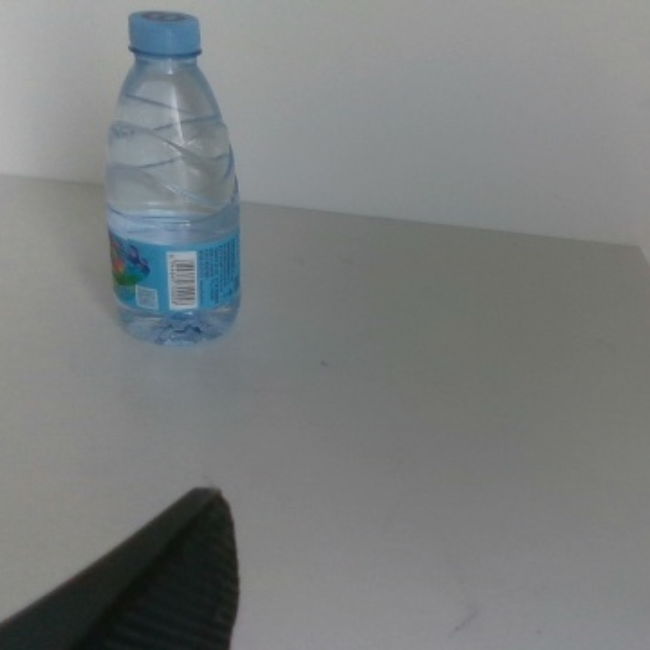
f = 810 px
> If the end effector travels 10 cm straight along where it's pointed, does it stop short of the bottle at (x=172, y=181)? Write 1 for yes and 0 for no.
1
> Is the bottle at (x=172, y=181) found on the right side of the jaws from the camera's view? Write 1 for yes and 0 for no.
0
